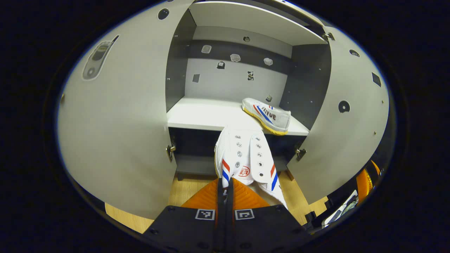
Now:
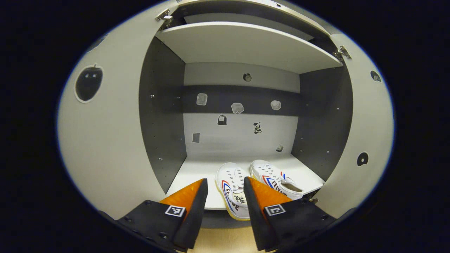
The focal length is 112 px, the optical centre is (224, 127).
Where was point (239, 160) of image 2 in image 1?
[232, 100]
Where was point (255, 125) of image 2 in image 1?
[249, 73]
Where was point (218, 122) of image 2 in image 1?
[218, 66]
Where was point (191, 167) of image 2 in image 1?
[188, 101]
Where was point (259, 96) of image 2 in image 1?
[255, 52]
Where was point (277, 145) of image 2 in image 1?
[266, 94]
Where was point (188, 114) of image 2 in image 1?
[193, 59]
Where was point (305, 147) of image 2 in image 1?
[292, 99]
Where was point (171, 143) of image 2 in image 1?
[177, 74]
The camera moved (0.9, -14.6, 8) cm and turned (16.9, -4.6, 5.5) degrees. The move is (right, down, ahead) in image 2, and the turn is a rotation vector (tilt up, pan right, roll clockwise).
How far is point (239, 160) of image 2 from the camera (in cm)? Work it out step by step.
Match in image 1: (232, 100)
Lens distortion: too large to triangulate
Depth ≈ 45.3 cm
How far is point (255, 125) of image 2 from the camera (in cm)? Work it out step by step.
Match in image 1: (249, 73)
Lens distortion: too large to triangulate
Depth ≈ 45.1 cm
